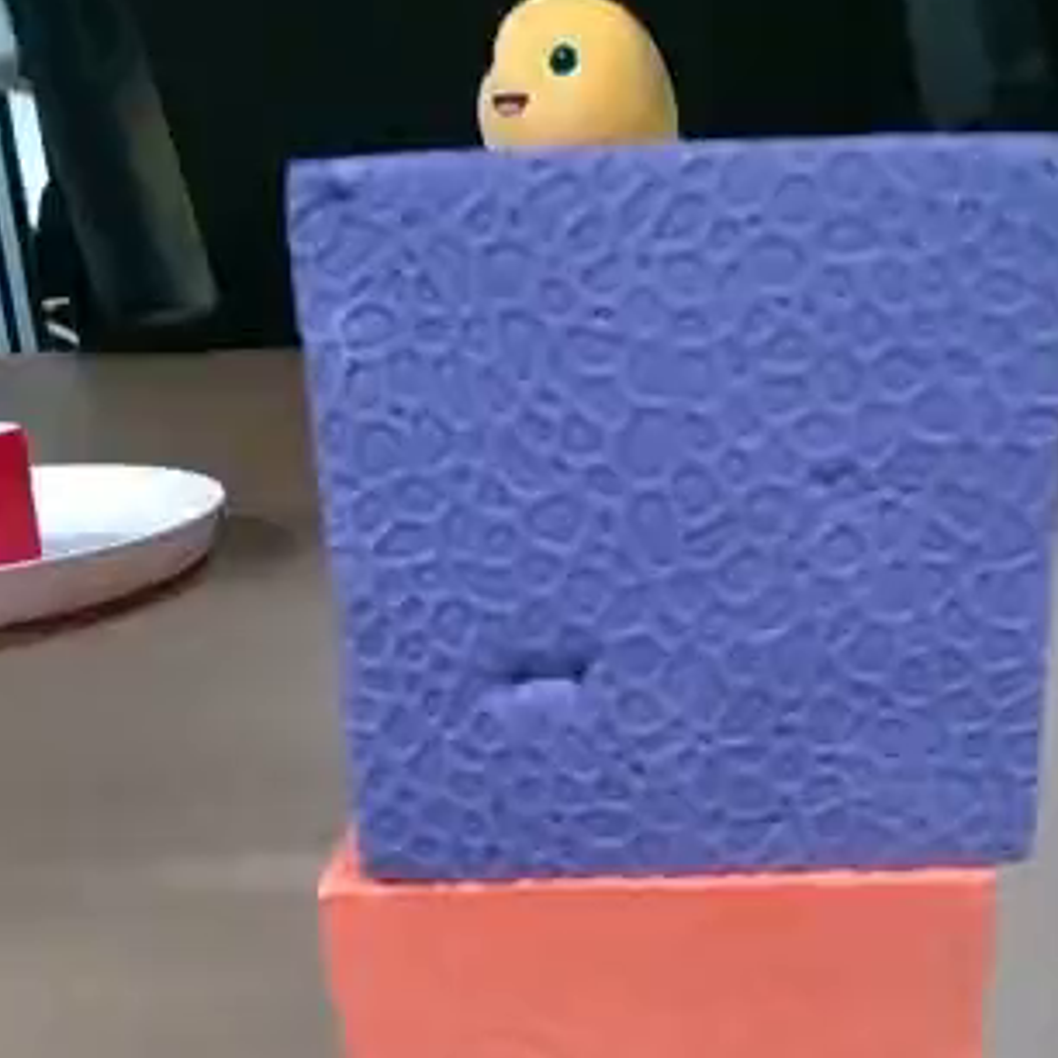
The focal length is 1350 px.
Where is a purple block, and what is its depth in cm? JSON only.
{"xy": [693, 423], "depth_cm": 10.5}
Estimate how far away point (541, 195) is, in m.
0.098
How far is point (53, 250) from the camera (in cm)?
120.6
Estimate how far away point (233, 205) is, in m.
1.222
